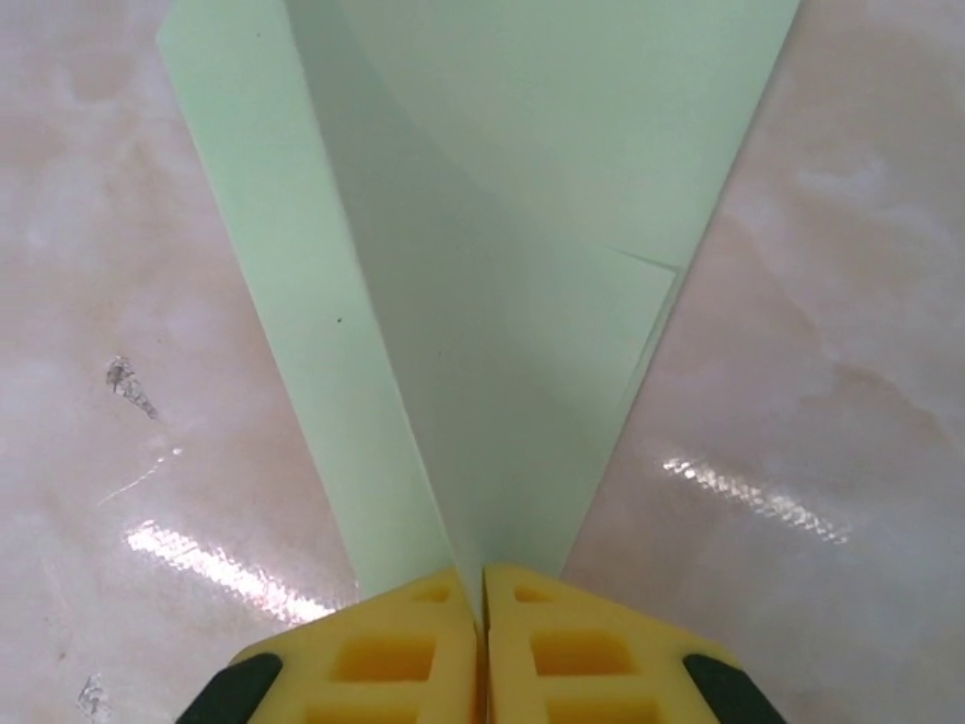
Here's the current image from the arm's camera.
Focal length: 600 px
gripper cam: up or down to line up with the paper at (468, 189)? Up.
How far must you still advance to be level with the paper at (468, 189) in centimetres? 3.3 centimeters.
